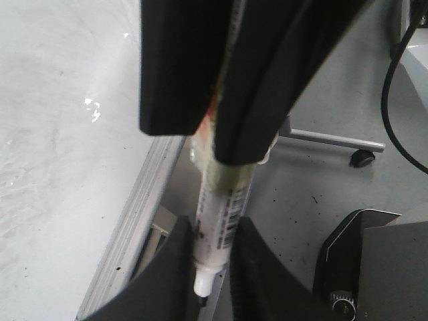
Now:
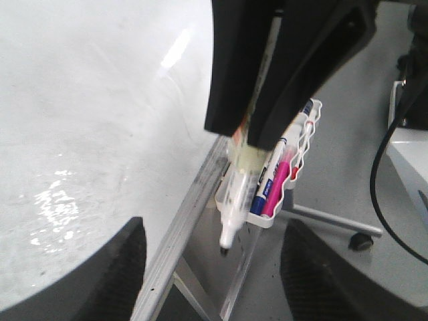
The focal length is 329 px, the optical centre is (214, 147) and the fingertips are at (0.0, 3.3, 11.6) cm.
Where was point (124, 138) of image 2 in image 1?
[50, 77]
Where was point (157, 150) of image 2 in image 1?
[103, 89]
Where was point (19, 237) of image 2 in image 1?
out of view
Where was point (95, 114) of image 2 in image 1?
[1, 48]
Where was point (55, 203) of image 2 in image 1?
out of view
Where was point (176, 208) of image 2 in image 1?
[140, 163]
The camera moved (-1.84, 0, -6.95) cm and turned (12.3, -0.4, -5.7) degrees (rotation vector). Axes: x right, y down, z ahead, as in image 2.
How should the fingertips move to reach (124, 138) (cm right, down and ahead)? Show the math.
Match in image 1: (50, 77)
Lens distortion: small
With the camera's turn undone = (50, 77) rotated by (-12.3, 0.4, 5.7) degrees = (61, 133)
Shift in x = 61 − 124 = -63 px
Pixels from centre = 61 − 214 = -153 px
Depth = (focal length × move right − pixels from centre × move ahead) ÷ shift = (329 × (-1.84) − (-153) × (-6.95)) ÷ (-63) = (-605.36 − 1063.35) ÷ (-63) = -1668.71 ÷ (-63) = 26.5 cm
Right of the camera = (x − centre x) × depth ÷ focal length = (124 − 214) × 26.5 ÷ 329 = -7.2 cm
Down from the camera = (y − centre y) × depth ÷ focal length = (138 − 147) × 26.5 ÷ 329 = -0.7 cm
Offset = (right, down, depth) − fingertips = (-7.2, -0.7, 26.5) − (0.0, 3.3, 11.6) = (-7.2, -4.0, 14.9) cm
Between the fingers? no
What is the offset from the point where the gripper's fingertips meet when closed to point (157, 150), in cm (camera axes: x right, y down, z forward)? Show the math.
Match in image 1: (103, 89)
Lens distortion: small
With the camera's turn undone = (103, 89) rotated by (-12.3, 0.4, 5.7) degrees = (110, 150)
Shift in x = 110 − 157 = -47 px
Pixels from centre = 110 − 214 = -104 px
Depth = (focal length × move right − pixels from centre × move ahead) ÷ shift = (329 × (-1.84) − (-104) × (-6.95)) ÷ (-47) = (-605.36 − 722.8) ÷ (-47) = -1328.16 ÷ (-47) = 28.3 cm
Right of the camera = (x − centre x) × depth ÷ focal length = (157 − 214) × 28.3 ÷ 329 = -4.9 cm
Down from the camera = (y − centre y) × depth ÷ focal length = (150 − 147) × 28.3 ÷ 329 = 0.3 cm
Offset = (right, down, depth) − fingertips = (-4.9, 0.3, 28.3) − (0.0, 3.3, 11.6) = (-4.9, -3.0, 16.7) cm
Between the fingers? no
